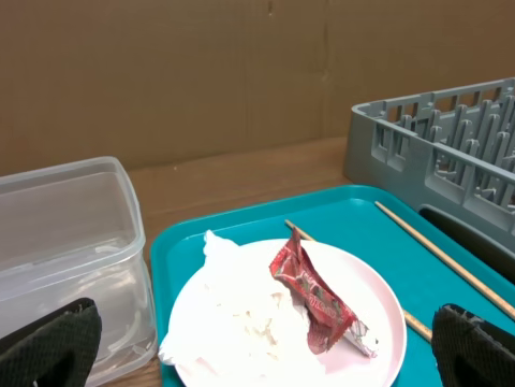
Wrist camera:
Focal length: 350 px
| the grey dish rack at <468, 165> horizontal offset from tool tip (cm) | right by 19.7 |
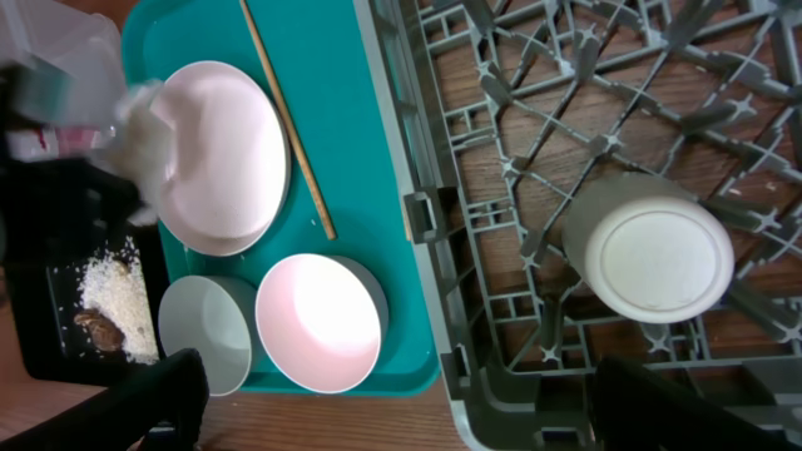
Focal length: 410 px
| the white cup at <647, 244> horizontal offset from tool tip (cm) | right by 10.6 |
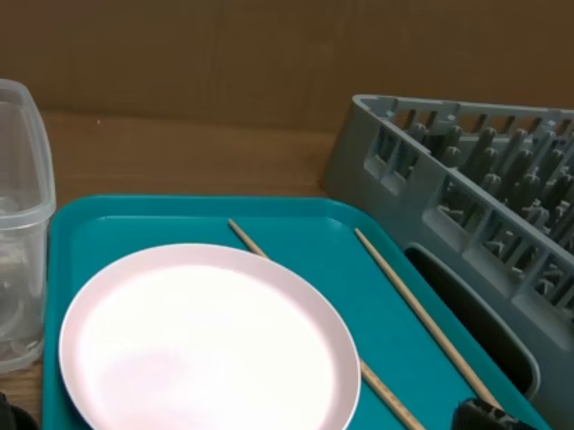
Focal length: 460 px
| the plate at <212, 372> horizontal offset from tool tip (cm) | left by 1.3 |
